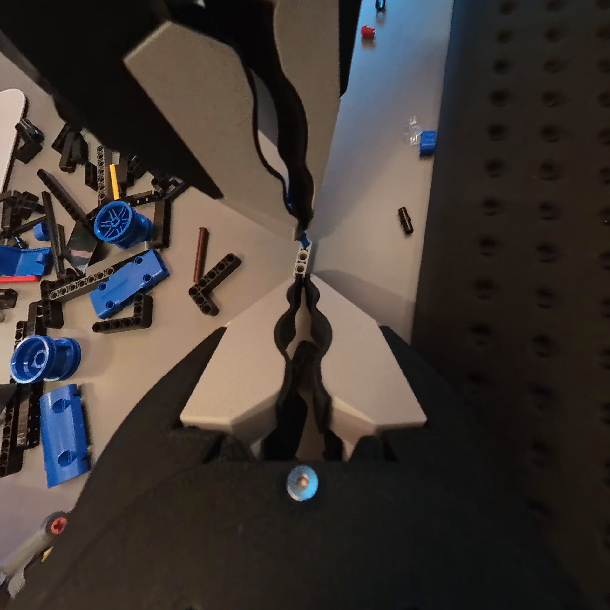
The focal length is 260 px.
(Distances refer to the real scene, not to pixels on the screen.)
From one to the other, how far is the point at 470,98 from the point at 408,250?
9.2 cm

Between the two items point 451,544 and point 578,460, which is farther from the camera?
point 578,460

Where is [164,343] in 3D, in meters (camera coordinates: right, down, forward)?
(-0.094, 0.026, 0.171)

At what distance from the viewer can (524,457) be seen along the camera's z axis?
0.339 feet

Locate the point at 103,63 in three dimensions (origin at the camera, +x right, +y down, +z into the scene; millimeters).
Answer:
(-40, -48, 51)

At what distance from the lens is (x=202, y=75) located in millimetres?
62

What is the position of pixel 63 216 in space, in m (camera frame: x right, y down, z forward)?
(-0.205, -0.075, 0.216)

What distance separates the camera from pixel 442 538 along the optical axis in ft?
0.14

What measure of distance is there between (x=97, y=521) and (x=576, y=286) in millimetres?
178

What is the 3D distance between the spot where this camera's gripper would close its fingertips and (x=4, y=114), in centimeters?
37.4

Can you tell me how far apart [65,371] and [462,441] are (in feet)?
0.75

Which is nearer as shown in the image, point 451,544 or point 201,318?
point 451,544

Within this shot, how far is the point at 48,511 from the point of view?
0.16 metres

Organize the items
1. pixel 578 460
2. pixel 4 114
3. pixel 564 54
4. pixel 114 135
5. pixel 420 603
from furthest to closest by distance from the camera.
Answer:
pixel 4 114, pixel 564 54, pixel 578 460, pixel 114 135, pixel 420 603

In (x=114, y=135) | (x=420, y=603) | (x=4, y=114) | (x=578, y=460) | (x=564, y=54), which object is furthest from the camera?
(x=4, y=114)

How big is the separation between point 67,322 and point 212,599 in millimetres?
226

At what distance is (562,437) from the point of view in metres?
0.10

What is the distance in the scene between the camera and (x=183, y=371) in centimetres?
7.7

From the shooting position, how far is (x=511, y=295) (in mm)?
118

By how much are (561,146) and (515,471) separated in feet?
0.51

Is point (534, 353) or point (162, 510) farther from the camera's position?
point (534, 353)

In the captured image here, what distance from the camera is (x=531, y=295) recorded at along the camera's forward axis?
11.6 cm

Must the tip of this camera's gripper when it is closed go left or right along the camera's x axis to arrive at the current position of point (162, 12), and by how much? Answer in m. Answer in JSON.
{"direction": "left", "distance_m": 0.029}

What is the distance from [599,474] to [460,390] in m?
0.05

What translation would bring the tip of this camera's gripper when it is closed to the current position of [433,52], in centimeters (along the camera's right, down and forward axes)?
(9.0, -16.1, 2.7)

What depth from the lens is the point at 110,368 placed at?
17.4cm

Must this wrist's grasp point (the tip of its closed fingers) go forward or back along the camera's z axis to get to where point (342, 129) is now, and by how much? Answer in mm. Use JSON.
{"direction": "forward", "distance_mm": 29}
